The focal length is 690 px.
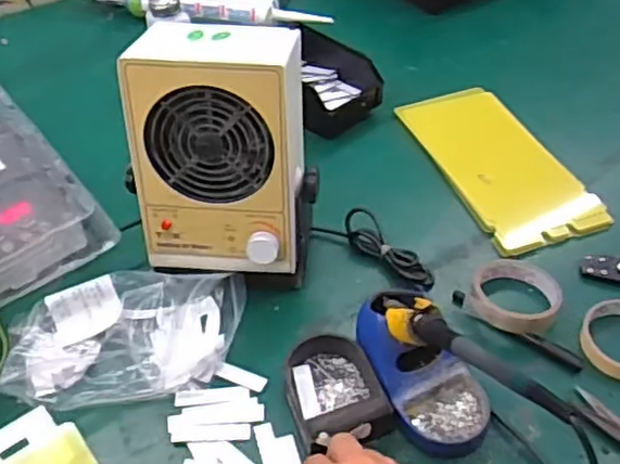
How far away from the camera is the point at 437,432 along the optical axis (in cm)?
58.4

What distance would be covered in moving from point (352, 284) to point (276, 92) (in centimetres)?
23.2

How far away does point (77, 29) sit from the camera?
1079 millimetres

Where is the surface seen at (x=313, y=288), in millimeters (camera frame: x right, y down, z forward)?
(4, 57, 711)

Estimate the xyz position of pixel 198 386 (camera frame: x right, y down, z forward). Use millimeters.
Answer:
(-98, 137, 639)

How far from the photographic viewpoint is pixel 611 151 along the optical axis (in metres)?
0.777

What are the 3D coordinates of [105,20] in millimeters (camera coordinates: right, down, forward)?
(-319, -335, 1095)

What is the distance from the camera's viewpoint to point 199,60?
0.567m

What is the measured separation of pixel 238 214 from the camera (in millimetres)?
636

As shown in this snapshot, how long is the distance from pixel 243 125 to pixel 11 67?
543 millimetres

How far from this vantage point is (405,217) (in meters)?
0.776

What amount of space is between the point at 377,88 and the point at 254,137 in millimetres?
327

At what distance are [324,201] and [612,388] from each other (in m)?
0.363

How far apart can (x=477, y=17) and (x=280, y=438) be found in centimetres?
75.4

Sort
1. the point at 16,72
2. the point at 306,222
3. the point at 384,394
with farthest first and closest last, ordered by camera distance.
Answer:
the point at 16,72
the point at 306,222
the point at 384,394

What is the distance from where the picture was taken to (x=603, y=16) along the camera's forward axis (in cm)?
111.7

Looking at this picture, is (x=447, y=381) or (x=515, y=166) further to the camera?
(x=515, y=166)

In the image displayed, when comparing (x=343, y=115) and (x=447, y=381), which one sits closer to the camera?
(x=447, y=381)

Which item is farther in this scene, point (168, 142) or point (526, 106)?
point (526, 106)

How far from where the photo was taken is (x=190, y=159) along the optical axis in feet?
2.013

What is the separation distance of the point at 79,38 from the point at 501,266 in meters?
0.727

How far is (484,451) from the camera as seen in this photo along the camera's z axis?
57.6 centimetres

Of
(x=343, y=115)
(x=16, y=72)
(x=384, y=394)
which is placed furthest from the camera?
(x=16, y=72)
